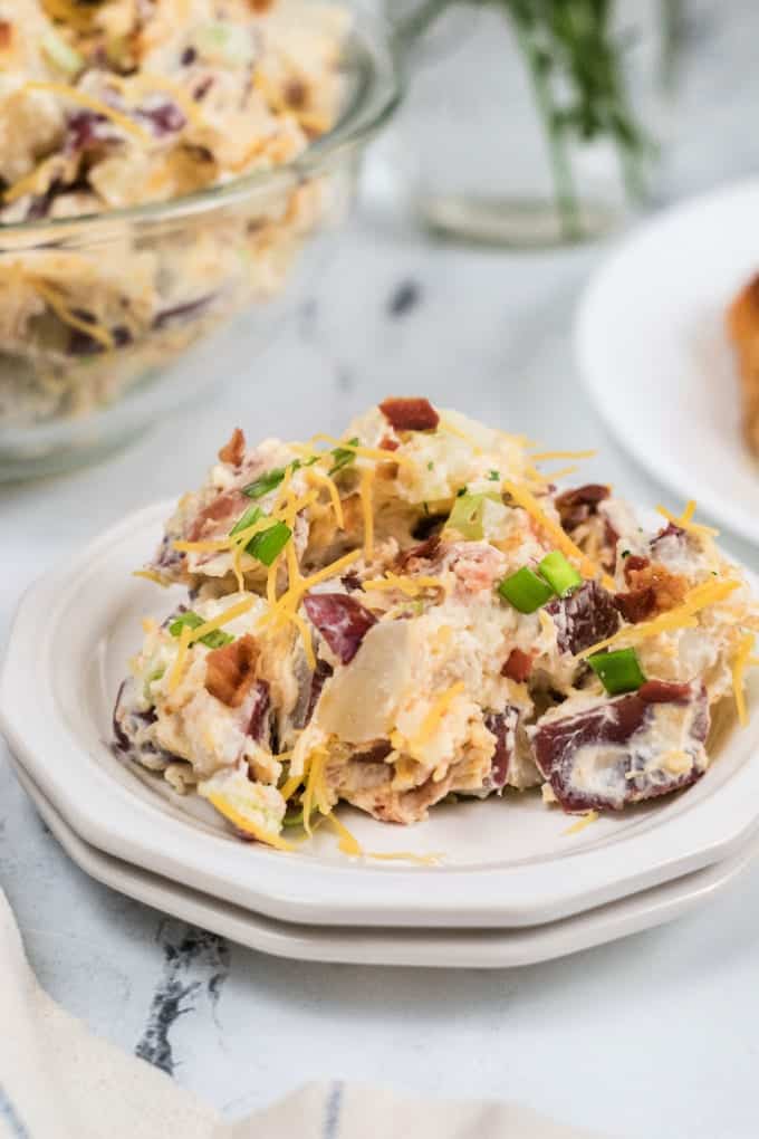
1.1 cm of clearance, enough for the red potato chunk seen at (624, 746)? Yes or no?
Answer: No.
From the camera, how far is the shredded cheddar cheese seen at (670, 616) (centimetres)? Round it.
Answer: Roughly 47 cm.
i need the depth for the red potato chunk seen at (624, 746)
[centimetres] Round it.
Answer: Roughly 47 cm.
